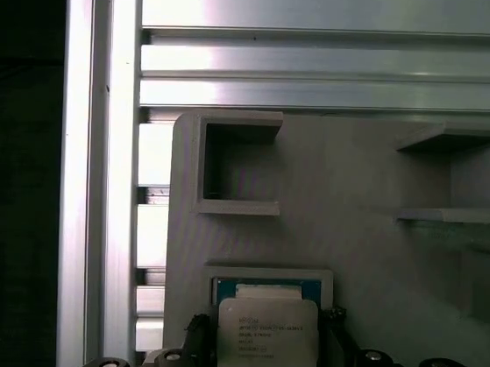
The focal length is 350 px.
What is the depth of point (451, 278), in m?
0.166
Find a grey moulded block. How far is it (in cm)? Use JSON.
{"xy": [478, 160], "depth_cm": 14.7}
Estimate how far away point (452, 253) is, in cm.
16.6
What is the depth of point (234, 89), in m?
0.174
